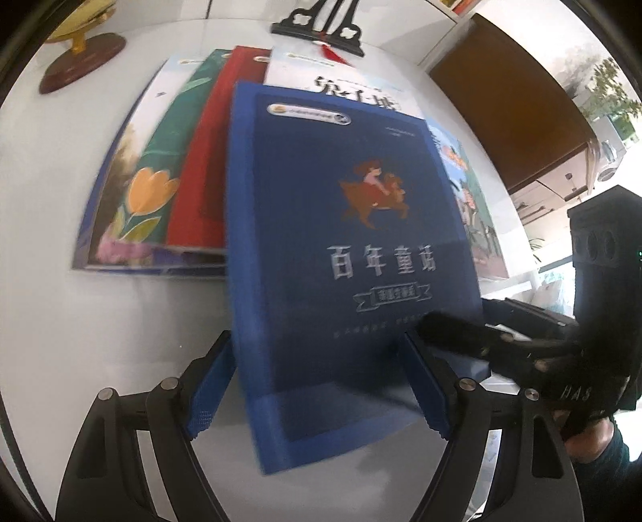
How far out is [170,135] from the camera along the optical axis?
121mm

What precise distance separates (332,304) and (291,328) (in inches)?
0.86

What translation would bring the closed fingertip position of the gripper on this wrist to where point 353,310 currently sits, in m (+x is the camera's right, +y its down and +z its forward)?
(0.017, -0.015, -0.017)

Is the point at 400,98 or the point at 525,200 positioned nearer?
the point at 400,98

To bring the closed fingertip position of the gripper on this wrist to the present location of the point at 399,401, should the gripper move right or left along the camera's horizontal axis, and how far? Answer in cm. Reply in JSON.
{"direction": "right", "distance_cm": 4.2}

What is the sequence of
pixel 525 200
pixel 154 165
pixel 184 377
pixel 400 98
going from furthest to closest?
1. pixel 525 200
2. pixel 400 98
3. pixel 154 165
4. pixel 184 377

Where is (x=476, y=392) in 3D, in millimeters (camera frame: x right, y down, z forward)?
(52, 41, 61)

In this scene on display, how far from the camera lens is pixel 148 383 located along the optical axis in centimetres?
9.2

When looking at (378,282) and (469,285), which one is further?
(469,285)

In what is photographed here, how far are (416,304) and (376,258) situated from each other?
34 millimetres

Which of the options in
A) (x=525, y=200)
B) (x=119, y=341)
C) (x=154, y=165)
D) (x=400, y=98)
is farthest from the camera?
(x=525, y=200)

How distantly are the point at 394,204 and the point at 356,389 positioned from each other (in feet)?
0.345

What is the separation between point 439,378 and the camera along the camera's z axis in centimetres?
7.3

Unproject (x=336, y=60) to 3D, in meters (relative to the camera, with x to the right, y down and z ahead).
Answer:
(0.026, -0.284, 0.248)

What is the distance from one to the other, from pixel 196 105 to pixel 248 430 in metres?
0.211

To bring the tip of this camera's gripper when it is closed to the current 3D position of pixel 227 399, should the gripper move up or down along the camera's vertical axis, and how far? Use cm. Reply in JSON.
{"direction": "down", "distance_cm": 3.2}

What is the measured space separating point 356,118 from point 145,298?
0.585 ft

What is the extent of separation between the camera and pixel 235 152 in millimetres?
114

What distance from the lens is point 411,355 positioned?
95 millimetres

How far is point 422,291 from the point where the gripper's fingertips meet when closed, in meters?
0.063

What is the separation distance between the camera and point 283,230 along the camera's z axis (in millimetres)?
112

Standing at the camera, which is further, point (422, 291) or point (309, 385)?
point (422, 291)

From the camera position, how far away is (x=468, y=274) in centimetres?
15.1

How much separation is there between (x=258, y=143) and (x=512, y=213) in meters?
0.427

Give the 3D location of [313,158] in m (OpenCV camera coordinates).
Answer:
(-0.003, -0.062, 0.130)

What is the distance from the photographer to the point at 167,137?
0.120 meters

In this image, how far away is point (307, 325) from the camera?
0.104m
